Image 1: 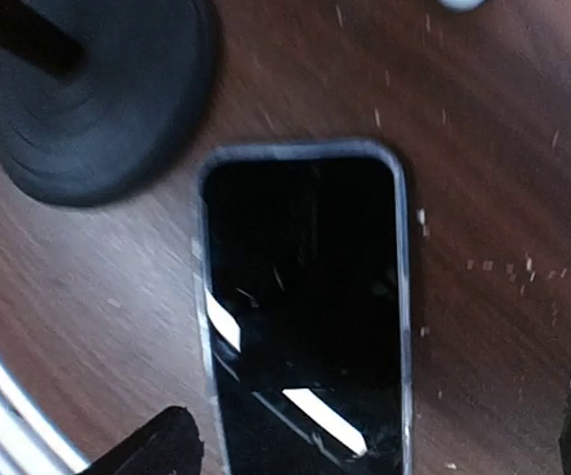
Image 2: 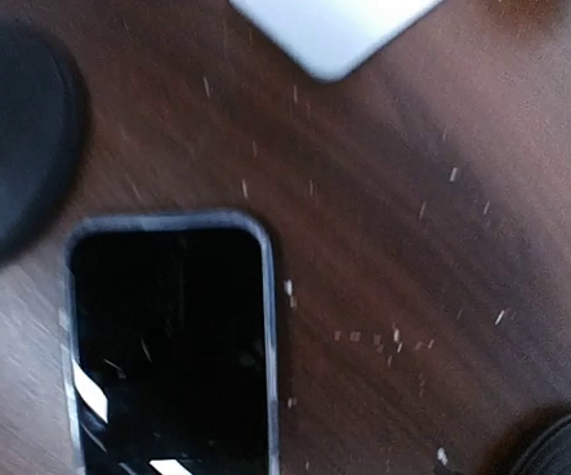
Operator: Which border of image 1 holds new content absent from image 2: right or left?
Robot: left
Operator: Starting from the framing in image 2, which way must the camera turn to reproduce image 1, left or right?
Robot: left
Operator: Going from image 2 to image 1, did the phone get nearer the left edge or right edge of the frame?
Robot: right edge
